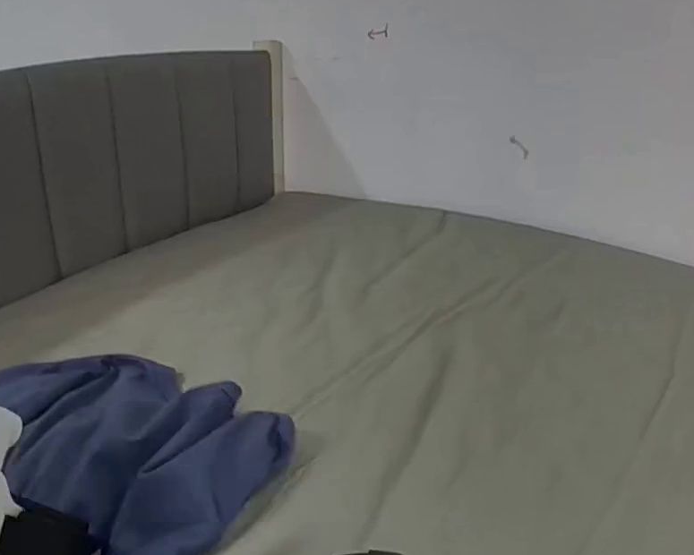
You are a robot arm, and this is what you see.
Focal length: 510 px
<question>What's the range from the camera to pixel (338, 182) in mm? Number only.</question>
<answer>1242</answer>
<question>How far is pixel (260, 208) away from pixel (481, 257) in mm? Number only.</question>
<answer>532</answer>
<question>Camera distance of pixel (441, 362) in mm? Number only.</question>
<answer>528</answer>
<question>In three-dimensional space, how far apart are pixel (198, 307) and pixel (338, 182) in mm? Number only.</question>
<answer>675</answer>
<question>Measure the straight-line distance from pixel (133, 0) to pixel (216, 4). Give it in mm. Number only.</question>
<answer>349</answer>
